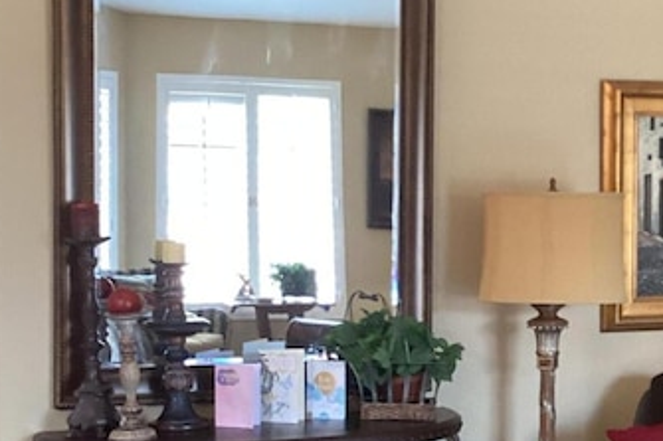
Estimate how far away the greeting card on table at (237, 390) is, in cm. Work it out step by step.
Opposite edges: (237, 359), (237, 430)
Actual size ≈ 18.5 cm
Apparent size = 430 - 359 = 71 px
Focal length ≈ 1490 px
Depth = focal length · actual size / apparent size = 1490 · 18.5 / 71 = 388.2 cm
